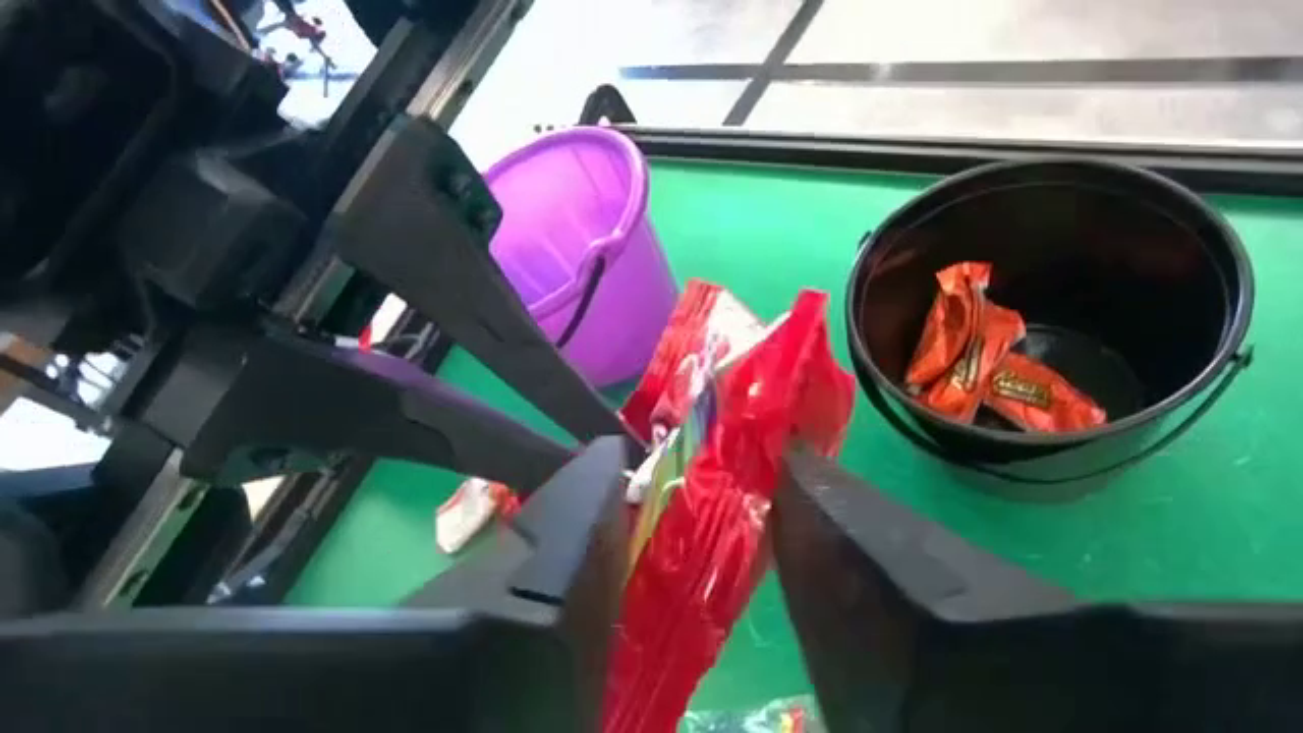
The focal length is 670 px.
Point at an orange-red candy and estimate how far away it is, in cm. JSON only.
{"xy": [951, 316], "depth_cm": 34.9}
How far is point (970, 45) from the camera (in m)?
1.70
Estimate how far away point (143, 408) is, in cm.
11.4
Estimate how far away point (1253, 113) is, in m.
1.27
